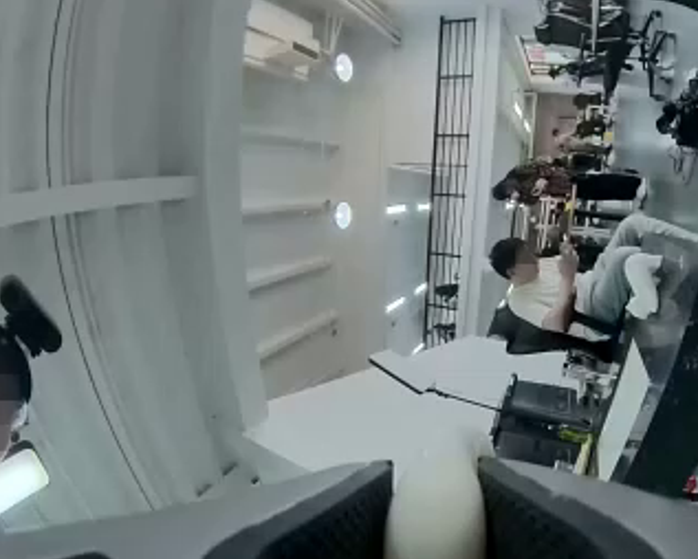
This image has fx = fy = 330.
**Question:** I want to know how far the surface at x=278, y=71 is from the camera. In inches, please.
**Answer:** 216.8 inches

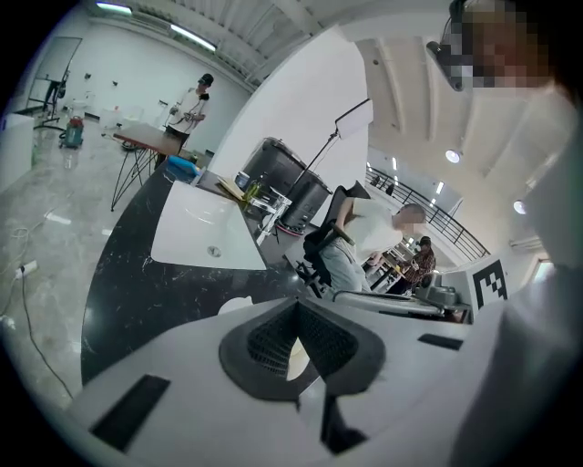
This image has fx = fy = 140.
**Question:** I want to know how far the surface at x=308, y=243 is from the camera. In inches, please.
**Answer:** 48.5 inches

